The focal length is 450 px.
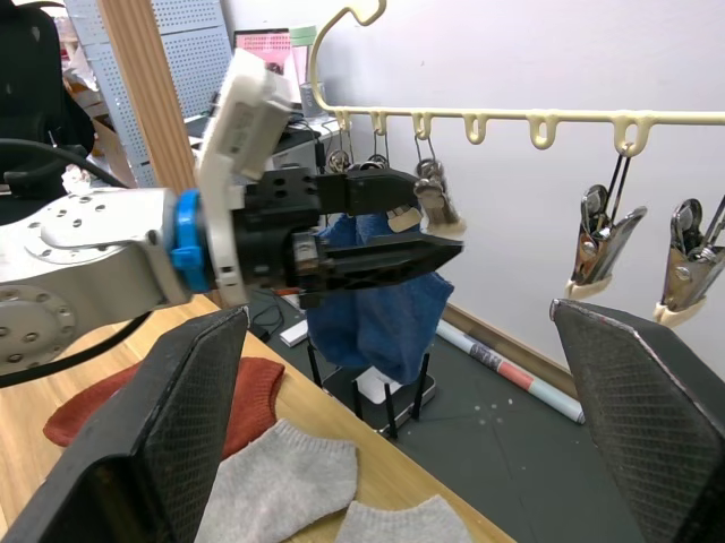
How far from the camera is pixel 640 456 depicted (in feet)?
0.240

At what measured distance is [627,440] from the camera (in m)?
0.077

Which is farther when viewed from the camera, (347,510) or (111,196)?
(347,510)

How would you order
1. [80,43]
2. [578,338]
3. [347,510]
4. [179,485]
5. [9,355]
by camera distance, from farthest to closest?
1. [80,43]
2. [347,510]
3. [9,355]
4. [578,338]
5. [179,485]

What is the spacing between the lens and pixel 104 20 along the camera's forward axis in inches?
16.13

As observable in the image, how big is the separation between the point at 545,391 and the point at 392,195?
1.055 m

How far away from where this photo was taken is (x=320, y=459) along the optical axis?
1.116 ft

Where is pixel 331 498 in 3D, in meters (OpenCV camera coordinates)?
(-0.022, 0.166, 0.317)

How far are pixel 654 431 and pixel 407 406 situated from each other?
1.060 metres

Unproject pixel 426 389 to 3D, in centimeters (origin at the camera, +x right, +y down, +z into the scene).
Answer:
(16.5, 30.9, 113.0)

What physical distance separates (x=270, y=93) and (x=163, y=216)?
82 mm

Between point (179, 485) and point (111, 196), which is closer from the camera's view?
point (179, 485)

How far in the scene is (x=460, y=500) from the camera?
1.045 ft

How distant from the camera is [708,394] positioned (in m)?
0.063

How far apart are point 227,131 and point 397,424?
993 mm

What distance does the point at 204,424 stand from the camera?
0.077 metres

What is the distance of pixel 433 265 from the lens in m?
0.233

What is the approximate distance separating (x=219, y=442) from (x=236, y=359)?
1.9 cm

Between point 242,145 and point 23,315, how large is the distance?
12.0cm

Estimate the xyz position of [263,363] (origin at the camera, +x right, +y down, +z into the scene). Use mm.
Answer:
(-92, 89, 413)

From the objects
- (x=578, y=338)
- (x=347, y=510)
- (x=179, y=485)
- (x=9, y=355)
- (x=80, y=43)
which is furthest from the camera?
(x=80, y=43)

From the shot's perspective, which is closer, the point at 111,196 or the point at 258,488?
the point at 111,196

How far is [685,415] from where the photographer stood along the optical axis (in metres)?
0.063
